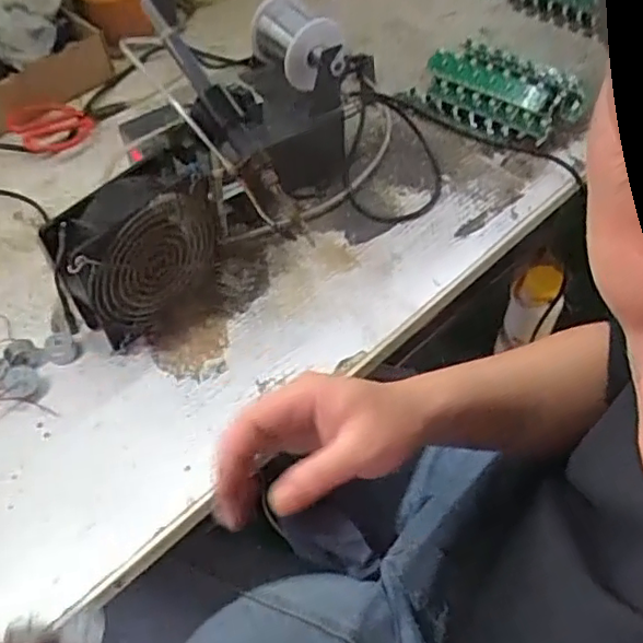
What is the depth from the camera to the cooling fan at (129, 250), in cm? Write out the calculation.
Edge pixels: (58, 280), (208, 179)
True size parallel to the image plane ≈ 14.5 cm
Size in pixels = sqrt((208 - 58)^2 + (280 - 179)^2) = 181 px
Focal length ≈ 660 px
Depth = focal length * true size / size in pixels = 660 * 14.5 / 181 = 52.9 cm
